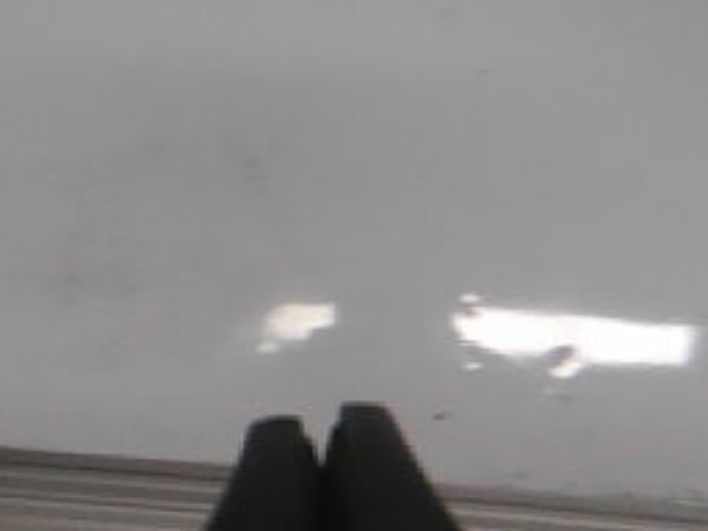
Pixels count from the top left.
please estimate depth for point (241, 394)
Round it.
25 centimetres
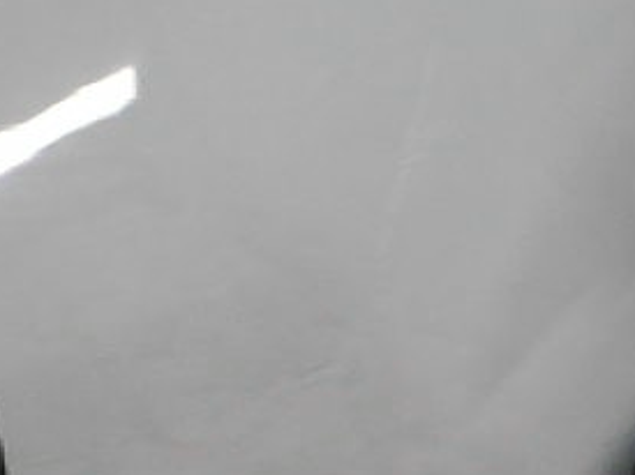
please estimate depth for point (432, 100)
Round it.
23 centimetres
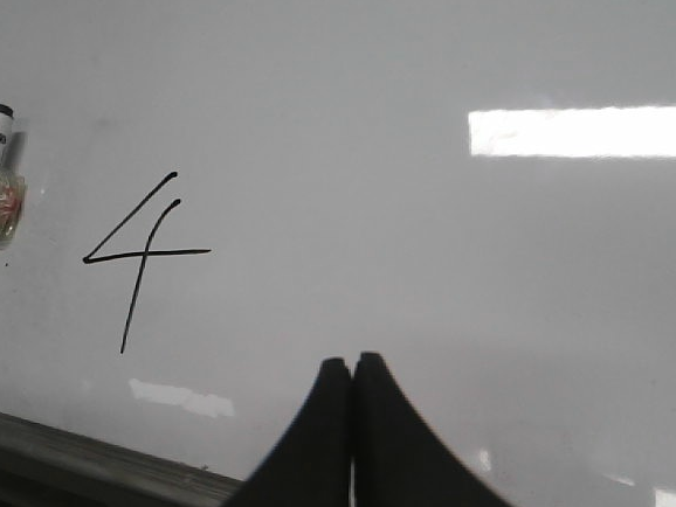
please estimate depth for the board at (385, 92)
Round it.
33 centimetres
